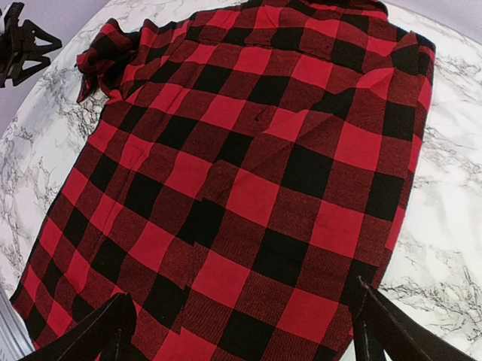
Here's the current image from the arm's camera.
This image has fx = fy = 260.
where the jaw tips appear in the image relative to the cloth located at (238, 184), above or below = below
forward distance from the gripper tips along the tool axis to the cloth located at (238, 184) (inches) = 5.5
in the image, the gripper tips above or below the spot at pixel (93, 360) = above
